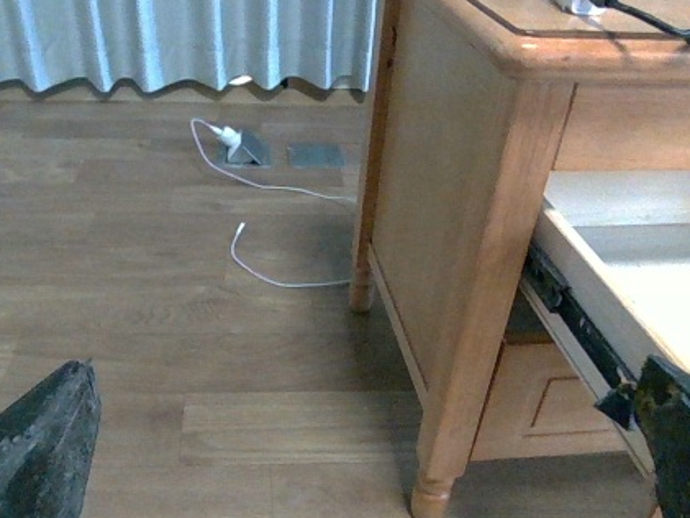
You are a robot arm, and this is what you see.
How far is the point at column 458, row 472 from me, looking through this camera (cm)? 63.5 cm.
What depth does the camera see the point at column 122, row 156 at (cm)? Its depth is about 142.5 cm.
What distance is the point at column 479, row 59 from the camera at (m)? About 0.459 m.
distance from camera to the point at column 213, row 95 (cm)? Close to 176.6 cm.
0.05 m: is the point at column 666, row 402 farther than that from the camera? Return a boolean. true
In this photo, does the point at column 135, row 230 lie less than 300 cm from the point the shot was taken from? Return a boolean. true
